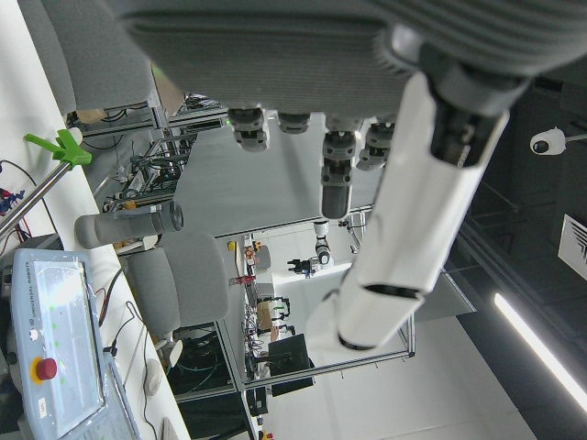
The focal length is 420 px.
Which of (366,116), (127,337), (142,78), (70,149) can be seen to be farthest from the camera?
(142,78)

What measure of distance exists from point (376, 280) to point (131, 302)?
1.181m

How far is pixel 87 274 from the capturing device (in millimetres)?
782

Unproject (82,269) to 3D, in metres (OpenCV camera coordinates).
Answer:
(-0.385, 0.092, 0.766)

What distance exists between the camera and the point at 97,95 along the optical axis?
1.372 metres

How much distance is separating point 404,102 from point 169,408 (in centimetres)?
144.1

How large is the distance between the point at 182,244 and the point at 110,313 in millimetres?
971

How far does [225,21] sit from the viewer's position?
11.0cm

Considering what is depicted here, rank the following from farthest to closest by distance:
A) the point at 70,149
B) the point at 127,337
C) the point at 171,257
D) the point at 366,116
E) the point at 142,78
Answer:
1. the point at 171,257
2. the point at 142,78
3. the point at 127,337
4. the point at 70,149
5. the point at 366,116

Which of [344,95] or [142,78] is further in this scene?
[142,78]

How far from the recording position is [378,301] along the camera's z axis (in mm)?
158

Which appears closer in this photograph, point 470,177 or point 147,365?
point 470,177

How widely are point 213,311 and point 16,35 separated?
1.449m

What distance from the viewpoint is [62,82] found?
1.305 metres

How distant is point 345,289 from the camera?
6.96 inches

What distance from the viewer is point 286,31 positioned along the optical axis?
11.2cm

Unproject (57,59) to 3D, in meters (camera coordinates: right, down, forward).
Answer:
(-0.716, -0.480, 1.275)

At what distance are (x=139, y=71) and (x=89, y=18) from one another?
197 millimetres

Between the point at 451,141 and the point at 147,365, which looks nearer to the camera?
the point at 451,141

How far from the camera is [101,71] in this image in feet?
4.343

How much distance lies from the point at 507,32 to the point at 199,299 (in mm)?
2060

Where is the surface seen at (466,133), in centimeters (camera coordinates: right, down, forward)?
(3.2, -1.6, 7.9)

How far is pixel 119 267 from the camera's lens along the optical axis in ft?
3.719
